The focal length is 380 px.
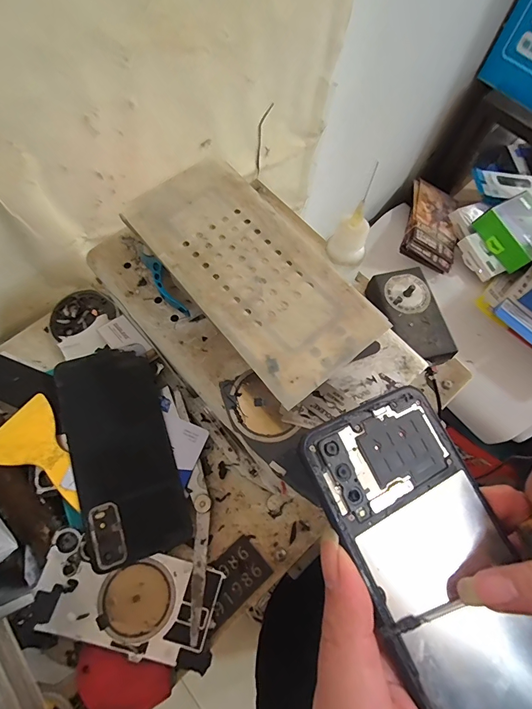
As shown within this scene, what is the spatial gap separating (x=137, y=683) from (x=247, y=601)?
87mm

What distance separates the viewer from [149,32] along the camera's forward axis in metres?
0.302

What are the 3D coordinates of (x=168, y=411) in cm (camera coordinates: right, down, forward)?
(-8.0, 4.7, 31.0)

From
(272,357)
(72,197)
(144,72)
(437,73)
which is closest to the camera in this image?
(272,357)

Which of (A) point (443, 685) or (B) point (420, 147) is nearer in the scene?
(A) point (443, 685)

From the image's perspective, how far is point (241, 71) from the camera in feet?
1.257

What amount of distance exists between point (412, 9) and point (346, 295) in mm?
793

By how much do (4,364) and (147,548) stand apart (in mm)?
196

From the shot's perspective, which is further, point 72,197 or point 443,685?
point 72,197

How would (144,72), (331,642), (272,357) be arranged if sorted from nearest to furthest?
1. (331,642)
2. (272,357)
3. (144,72)

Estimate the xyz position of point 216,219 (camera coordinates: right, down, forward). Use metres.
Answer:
(-0.031, -0.086, 0.240)

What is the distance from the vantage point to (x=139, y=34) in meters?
0.299

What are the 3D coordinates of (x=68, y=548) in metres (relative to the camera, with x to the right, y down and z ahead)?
(-0.144, 0.142, 0.274)

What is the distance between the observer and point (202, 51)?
34.3 cm

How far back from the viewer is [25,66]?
0.268 m

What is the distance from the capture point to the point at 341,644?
0.442 ft

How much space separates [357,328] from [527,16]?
818 millimetres

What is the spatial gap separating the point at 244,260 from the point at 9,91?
21.9cm

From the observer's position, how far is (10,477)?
28.3 centimetres

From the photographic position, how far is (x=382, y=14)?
0.713 metres

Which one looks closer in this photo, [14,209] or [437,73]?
[14,209]

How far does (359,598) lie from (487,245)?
888 millimetres

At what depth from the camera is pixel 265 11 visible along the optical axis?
35.3cm
